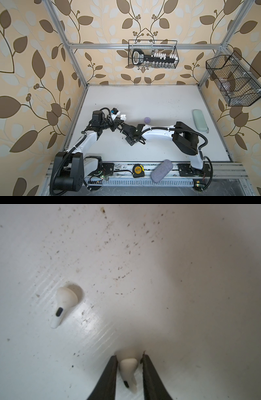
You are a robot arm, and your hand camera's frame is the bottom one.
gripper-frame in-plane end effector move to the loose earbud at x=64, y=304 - left: 4 cm / up: 5 cm
